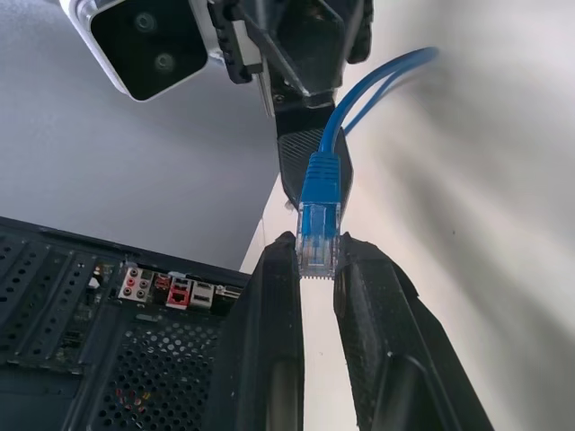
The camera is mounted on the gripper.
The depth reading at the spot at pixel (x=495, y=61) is 19 cm.
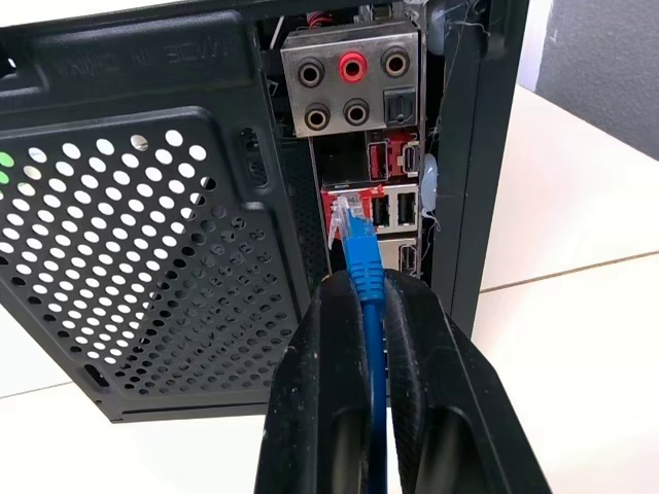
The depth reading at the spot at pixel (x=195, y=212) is 13 cm.
